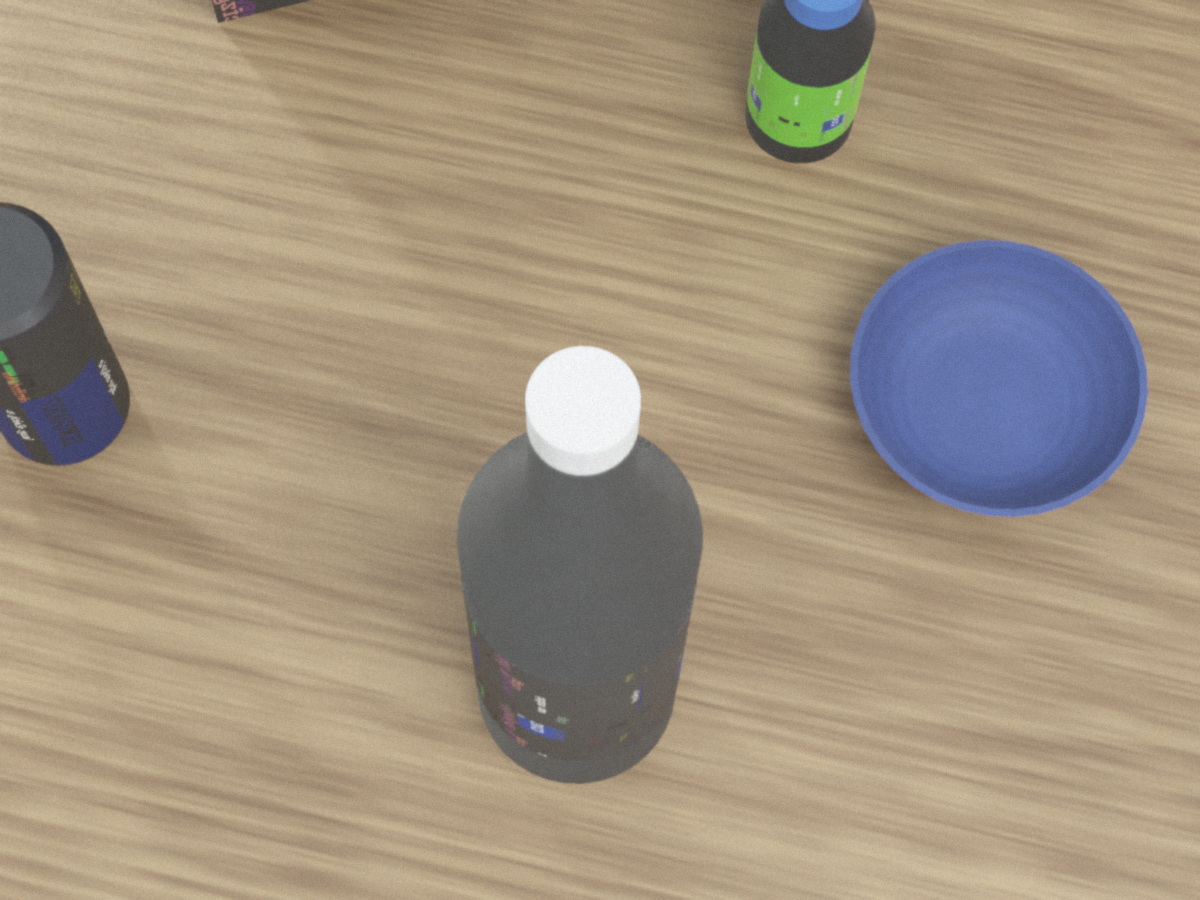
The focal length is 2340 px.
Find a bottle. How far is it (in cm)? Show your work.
Pixel: (579, 576)
Endpoints: (462, 581), (702, 549)
Span in the image = √((702 - 462)² + (581 - 549)²) = 242 px
Real span ≈ 7.4 cm
Distance = focal length × real span / span in the image = 2340 × 7.4 / 242 = 71.6 cm
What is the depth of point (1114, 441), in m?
0.911
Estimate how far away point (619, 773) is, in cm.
88.3
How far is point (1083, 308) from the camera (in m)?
0.932
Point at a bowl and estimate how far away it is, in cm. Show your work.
Pixel: (998, 378)
Endpoints: (858, 325), (1139, 431)
Span in the image = √((1139 - 858)² + (431 - 325)²) = 300 px
Real span ≈ 11.5 cm
Distance = focal length × real span / span in the image = 2340 × 11.5 / 300 = 89.7 cm
